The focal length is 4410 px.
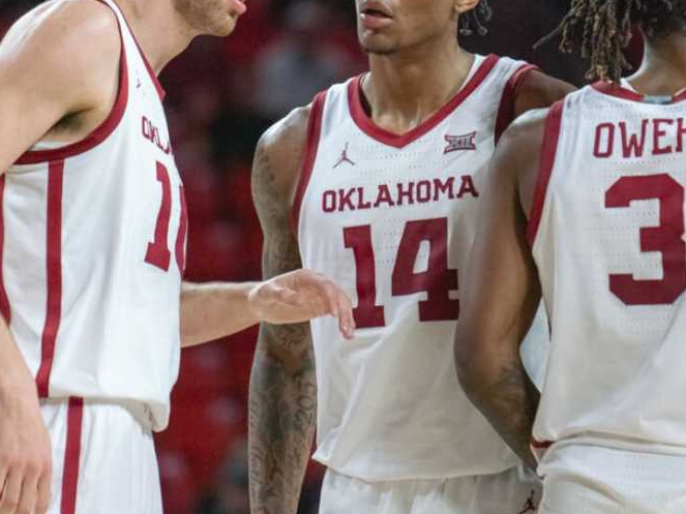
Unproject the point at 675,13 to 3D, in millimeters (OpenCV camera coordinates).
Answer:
(677, -496, 8971)

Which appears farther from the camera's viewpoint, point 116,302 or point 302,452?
point 302,452

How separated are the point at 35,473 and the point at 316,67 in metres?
19.3

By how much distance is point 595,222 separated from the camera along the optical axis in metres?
8.71

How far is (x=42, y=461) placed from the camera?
7940 mm

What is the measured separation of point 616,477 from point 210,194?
1678 cm

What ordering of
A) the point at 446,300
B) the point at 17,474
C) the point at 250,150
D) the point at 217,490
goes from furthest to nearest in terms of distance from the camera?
the point at 250,150
the point at 217,490
the point at 446,300
the point at 17,474

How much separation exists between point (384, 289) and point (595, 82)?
2.57 feet

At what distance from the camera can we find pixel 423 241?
31.8ft

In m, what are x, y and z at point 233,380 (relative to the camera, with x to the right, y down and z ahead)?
(-0.59, 0.67, 23.90)

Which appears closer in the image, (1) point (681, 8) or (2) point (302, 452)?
(1) point (681, 8)

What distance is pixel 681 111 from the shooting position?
873cm

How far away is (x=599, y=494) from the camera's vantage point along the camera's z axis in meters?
8.56

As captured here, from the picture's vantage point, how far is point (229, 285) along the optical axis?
9623mm

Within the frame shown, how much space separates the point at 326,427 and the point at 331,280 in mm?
561

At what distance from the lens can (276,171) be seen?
34.1 ft

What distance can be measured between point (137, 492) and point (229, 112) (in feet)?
60.3

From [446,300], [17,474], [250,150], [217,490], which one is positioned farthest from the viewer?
[250,150]

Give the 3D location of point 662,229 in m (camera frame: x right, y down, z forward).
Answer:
(0.62, -0.05, 8.61)

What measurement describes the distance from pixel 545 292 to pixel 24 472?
1471mm

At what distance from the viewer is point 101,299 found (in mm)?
8406

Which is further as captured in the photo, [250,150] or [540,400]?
[250,150]

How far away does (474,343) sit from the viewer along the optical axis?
900 cm
